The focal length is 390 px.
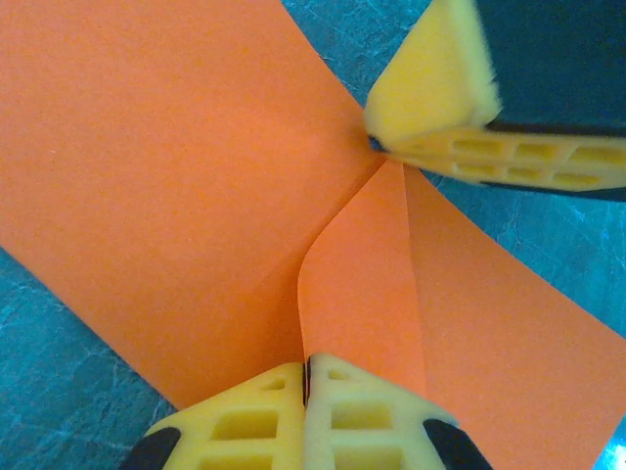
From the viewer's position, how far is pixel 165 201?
0.09 meters

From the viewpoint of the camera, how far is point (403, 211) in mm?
116

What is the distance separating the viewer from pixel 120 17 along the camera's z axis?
0.10m

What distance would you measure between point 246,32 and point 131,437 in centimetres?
10.6

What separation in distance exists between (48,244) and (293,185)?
0.06 m

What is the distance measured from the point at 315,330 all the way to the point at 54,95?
83 mm

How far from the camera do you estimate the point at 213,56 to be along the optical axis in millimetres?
103

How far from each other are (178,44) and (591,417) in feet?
0.58

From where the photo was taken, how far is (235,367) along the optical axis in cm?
9.0

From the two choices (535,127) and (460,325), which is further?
(460,325)

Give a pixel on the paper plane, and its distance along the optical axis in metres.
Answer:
(176, 176), 0.093 metres

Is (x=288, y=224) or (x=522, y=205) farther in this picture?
(x=522, y=205)

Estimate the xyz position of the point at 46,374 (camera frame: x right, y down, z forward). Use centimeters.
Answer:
(-5.2, 2.8, 7.6)

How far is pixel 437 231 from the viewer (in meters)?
0.12

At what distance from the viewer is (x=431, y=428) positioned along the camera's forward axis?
6.0 centimetres

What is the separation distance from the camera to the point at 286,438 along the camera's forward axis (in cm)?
6.0

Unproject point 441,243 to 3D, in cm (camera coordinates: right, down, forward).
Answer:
(4.2, 0.2, 12.0)

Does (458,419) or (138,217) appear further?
(458,419)
